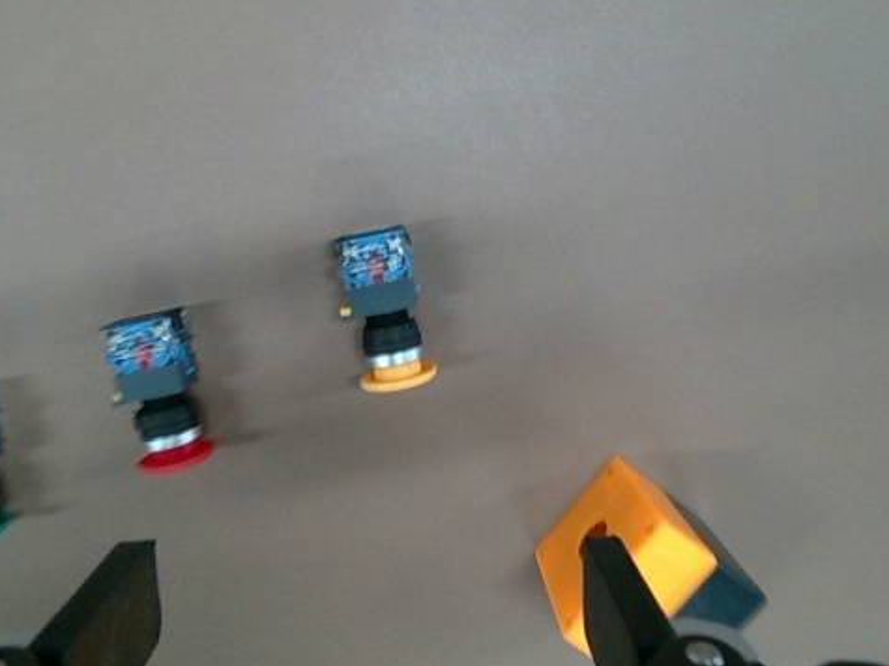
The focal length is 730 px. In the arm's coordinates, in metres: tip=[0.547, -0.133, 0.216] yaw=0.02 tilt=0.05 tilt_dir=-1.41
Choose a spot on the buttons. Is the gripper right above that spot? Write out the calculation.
Buttons: pixel (399, 375)
Going straight down, the gripper lands at: (389, 343)
Offset right in the image ~ 0.005 m
Offset up in the image ~ -0.017 m
Image right, in the arm's axes = (cos(yaw), sin(yaw)) = (cos(0.02), sin(0.02)) = (1.000, 0.020)
Image up, in the arm's axes = (-sin(yaw), cos(yaw)) = (-0.020, 1.000)
Move = offset right * image right + offset up * image up = 0.005 * (1.000, 0.020) + (-0.017) * (-0.020, 1.000) = (0.005, -0.017) m
Goal = tip + move = (0.547, -0.133) + (0.005, -0.017) = (0.552, -0.150) m
Length of the move = sqrt(0.005**2 + (-0.017)**2) = 0.018 m
Lined up (within 0.02 m)? 0.018 < 0.02, so yes
